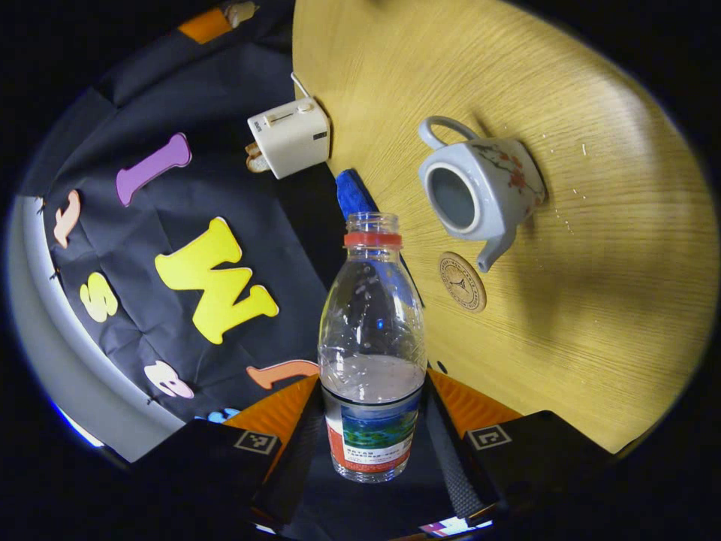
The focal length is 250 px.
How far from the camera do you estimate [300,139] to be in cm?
38.4

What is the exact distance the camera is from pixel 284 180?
592mm

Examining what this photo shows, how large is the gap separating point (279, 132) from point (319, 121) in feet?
0.266

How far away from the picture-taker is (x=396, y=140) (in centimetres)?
27.1

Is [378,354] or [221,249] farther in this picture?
[221,249]

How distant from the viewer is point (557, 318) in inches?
6.79

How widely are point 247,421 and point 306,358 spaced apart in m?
0.663

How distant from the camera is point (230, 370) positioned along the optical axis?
0.664 m

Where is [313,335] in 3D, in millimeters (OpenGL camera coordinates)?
(-139, -215, -670)

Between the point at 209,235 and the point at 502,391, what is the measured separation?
32.64 inches

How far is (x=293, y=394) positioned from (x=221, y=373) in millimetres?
791

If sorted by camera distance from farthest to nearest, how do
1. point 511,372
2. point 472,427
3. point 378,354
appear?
point 511,372 → point 378,354 → point 472,427

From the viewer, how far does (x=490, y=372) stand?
377mm

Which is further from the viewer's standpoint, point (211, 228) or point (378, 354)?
point (211, 228)

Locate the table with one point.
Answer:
(608, 300)

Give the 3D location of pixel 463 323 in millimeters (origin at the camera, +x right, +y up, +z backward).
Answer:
(189, -111, -406)

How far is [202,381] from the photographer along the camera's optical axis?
64.9cm

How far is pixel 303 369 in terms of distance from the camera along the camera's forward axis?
69.3 centimetres
